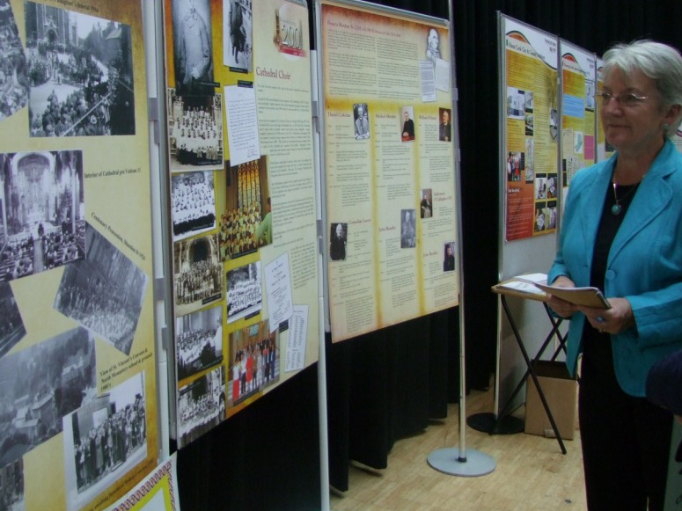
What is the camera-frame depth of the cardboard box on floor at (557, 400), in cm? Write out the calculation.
Edge pixels: (550, 361), (550, 437)
Physical size parallel to the image plane ~ 36.1 cm
Size in pixels = 437 - 361 = 76 px
Focal length ~ 700 px
Depth = focal length * physical size / size in pixels = 700 * 36.1 / 76 = 332.5 cm
